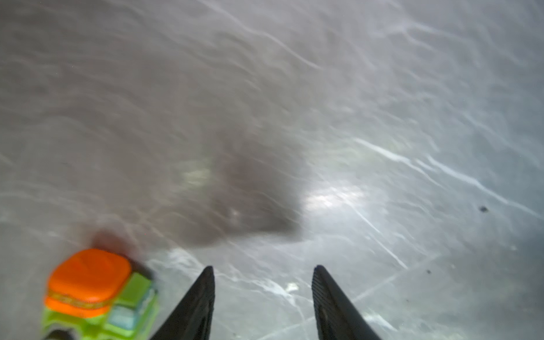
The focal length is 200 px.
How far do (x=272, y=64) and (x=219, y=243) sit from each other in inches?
3.56

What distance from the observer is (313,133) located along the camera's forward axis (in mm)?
94

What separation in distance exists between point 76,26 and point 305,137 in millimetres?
104

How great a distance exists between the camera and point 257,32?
0.08 meters

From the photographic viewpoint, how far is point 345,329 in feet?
0.20

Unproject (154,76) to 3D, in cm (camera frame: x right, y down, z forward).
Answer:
(-5.1, -3.8, 8.1)

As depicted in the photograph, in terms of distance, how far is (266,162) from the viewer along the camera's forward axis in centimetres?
9.7

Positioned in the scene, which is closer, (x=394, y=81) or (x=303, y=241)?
(x=394, y=81)

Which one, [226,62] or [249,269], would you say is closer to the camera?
[226,62]

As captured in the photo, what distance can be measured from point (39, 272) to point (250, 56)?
0.539 ft

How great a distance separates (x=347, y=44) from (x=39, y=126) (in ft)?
0.46

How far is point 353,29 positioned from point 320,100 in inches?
1.13

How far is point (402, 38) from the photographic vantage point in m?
0.08

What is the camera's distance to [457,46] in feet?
0.28

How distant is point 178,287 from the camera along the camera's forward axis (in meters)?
0.12

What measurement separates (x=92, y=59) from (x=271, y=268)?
130 mm

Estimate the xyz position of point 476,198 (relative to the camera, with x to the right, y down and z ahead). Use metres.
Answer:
(0.112, 0.014, 0.112)

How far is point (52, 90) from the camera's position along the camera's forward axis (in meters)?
0.08

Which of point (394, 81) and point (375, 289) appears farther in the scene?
point (375, 289)

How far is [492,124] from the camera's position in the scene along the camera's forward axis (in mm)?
99

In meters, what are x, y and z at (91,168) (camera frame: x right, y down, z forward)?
(-0.088, -0.001, 0.092)
